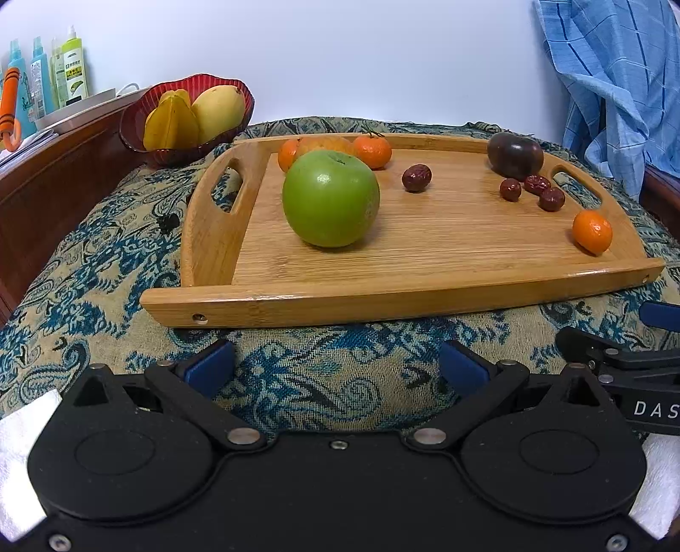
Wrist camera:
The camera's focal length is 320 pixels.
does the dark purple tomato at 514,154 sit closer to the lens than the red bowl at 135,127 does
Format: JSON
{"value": true}
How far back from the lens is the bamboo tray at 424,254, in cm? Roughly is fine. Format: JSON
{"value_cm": 20}
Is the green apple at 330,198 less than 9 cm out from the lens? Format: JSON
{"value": false}
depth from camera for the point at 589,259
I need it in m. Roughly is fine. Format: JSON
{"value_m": 0.19}
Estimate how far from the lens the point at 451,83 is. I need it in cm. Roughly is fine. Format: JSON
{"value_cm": 59}
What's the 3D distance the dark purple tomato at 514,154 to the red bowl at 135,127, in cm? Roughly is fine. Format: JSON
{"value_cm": 53}
